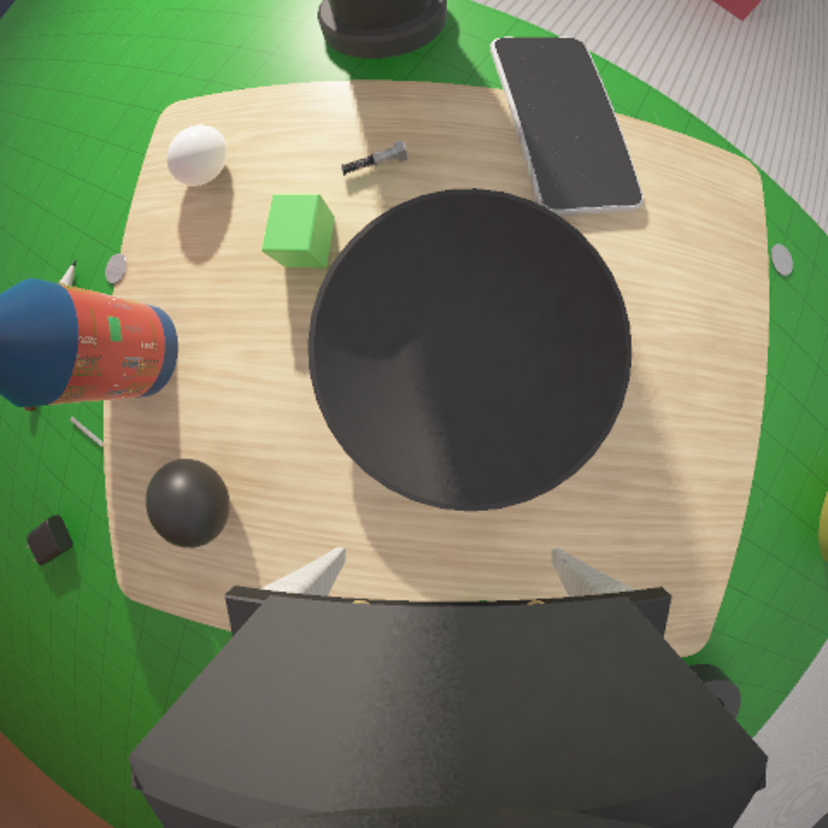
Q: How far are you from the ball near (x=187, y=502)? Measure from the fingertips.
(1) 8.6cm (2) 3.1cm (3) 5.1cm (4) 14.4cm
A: (4) 14.4cm
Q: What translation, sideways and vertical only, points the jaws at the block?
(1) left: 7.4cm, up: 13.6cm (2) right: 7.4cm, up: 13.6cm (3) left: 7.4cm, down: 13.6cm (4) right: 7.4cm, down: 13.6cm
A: (1) left: 7.4cm, up: 13.6cm
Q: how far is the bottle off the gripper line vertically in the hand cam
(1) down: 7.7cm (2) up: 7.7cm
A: (2) up: 7.7cm
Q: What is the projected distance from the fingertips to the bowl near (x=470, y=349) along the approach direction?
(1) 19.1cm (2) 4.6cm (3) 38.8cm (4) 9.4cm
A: (4) 9.4cm
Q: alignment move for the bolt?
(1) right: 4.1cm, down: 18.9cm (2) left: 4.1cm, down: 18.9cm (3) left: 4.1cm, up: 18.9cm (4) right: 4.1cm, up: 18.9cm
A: (3) left: 4.1cm, up: 18.9cm
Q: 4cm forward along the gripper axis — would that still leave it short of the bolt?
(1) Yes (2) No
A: (1) Yes
